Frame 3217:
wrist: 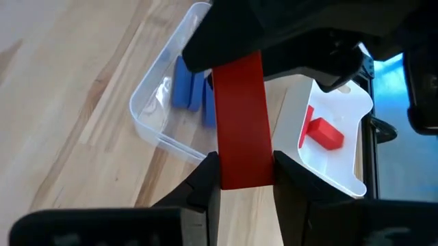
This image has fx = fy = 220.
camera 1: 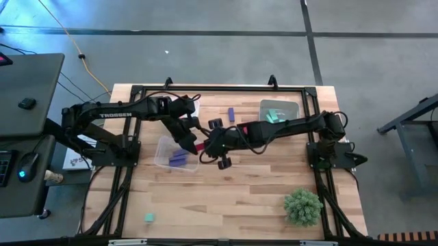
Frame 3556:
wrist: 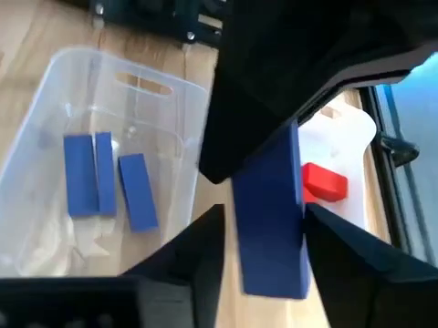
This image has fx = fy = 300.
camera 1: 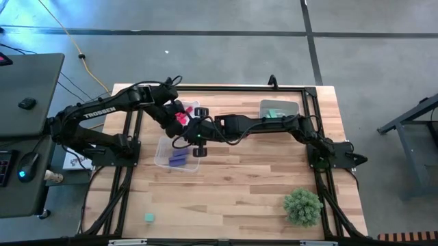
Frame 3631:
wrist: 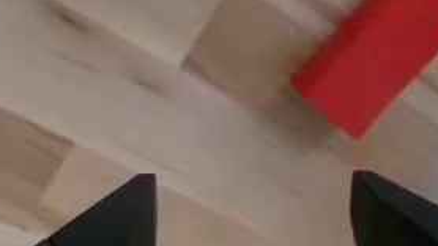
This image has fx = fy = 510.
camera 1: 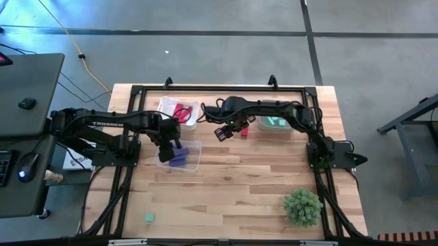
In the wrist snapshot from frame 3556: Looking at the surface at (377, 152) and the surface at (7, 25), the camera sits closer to the surface at (7, 25).
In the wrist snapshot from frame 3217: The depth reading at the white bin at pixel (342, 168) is 15.0 inches.
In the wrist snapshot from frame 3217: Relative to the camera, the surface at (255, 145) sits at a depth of 3.9 inches.
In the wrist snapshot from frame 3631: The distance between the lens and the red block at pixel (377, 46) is 7.1 inches.
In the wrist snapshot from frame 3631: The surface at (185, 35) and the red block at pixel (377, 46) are 2.7 inches apart.
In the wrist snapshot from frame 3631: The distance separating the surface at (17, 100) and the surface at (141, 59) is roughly 1.8 inches.
